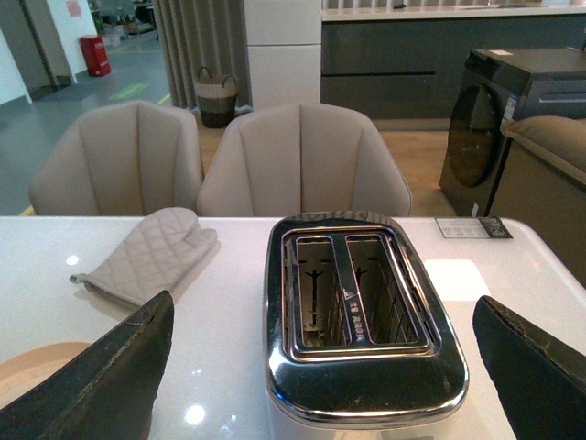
Operator: How long would a straight line from point 24,296 to point 168,146 be, in centimetres? Format: JSON
Robot: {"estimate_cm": 47.5}
Operator: For the toaster @ 362,313 and point 552,373, how much farther from the camera is the first, in centimetres? Format: JSON
Robot: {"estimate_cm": 23.4}
Operator: depth check: point 441,418 vs point 24,296, which is farther
Format: JSON
Robot: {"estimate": "point 24,296"}
Operator: How far is it from the toaster @ 362,313 over to point 433,421, in centimetres? Format: JSON
Robot: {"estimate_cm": 9.4}
